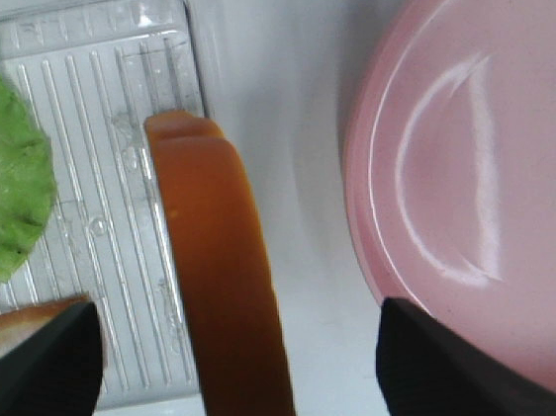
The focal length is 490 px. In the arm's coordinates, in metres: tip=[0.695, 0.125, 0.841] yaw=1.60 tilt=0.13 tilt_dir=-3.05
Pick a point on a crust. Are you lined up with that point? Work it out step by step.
Crust: pixel (231, 317)
Spot straight below the gripper: (237, 335)
Offset right in the picture ≈ -0.002 m
Offset up in the picture ≈ 0.016 m
Picture right, in the arm's axes = (cos(yaw), sin(yaw)) = (cos(1.60), sin(1.60)) = (-0.029, 1.000)
Picture up, in the arm's axes = (-sin(yaw), cos(yaw)) = (-1.000, -0.029)
Move = offset right * picture right + offset up * picture up = -0.002 * (-0.029, 1.000) + 0.016 * (-1.000, -0.029) = (-0.016, -0.002) m
Goal = tip + move = (0.695, 0.125) + (-0.016, -0.002) = (0.679, 0.123) m
Length of the move = sqrt((-0.016)^2 + (-0.002)^2) = 0.016 m
Lined up (within 0.02 m)? 0.016 < 0.02, so yes
